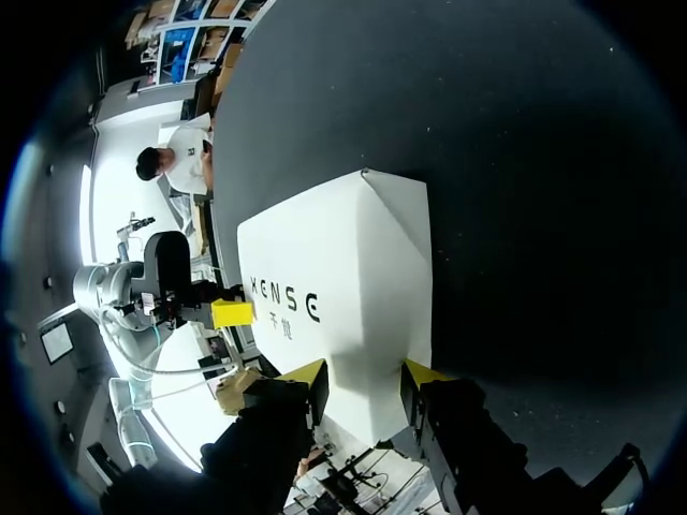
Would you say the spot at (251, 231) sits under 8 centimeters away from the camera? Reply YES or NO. NO
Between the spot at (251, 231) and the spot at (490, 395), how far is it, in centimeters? 21.0
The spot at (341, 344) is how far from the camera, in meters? 0.104
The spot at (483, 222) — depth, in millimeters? 85
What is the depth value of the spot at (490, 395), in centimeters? 9.7
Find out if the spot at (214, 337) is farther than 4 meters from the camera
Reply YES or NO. NO
